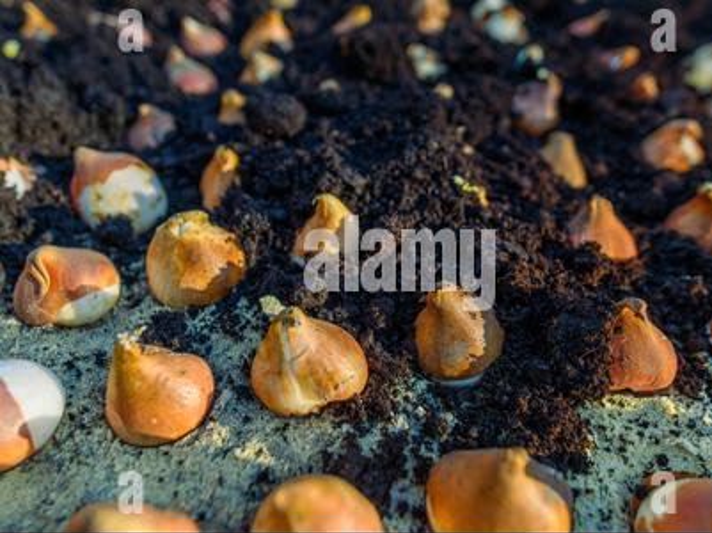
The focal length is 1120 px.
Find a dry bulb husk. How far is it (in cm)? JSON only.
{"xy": [496, 494], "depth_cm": 29.2}
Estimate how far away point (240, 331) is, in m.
0.356
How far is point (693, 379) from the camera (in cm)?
35.0
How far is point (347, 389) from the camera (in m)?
0.329
